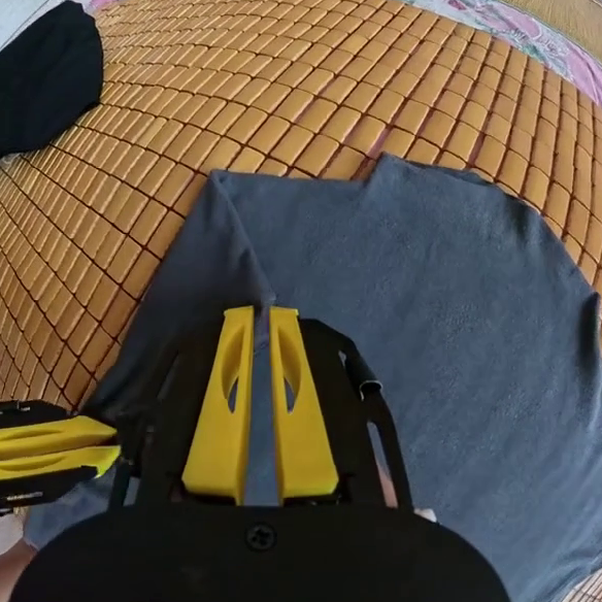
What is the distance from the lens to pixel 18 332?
0.784ft

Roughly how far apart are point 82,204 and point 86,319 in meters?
0.141

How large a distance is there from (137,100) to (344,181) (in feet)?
0.995

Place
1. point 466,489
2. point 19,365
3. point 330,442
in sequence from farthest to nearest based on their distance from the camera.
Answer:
point 19,365 > point 466,489 > point 330,442

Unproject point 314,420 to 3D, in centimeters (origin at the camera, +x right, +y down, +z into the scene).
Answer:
(0.4, 3.1, 7.3)

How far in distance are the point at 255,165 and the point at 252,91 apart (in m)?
0.106

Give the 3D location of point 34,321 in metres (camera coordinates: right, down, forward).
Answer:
(-0.301, 0.021, 0.238)

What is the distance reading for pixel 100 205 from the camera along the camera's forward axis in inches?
10.12

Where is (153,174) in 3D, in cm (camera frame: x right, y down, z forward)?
(-14.7, -13.2, 25.5)

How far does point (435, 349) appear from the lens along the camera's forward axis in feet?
0.639

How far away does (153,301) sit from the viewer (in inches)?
8.65

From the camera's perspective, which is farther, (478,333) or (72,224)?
(72,224)

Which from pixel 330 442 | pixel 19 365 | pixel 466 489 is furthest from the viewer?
pixel 19 365

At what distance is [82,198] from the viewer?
26.4cm

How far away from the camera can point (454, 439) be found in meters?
0.180

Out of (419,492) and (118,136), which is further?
(118,136)

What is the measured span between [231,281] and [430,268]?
15.0cm

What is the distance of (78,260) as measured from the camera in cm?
24.8

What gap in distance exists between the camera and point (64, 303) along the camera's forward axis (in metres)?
0.239

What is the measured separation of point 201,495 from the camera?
54mm

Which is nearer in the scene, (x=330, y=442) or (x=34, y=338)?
(x=330, y=442)

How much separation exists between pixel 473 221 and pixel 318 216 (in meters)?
0.124

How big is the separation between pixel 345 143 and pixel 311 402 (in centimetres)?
23.4
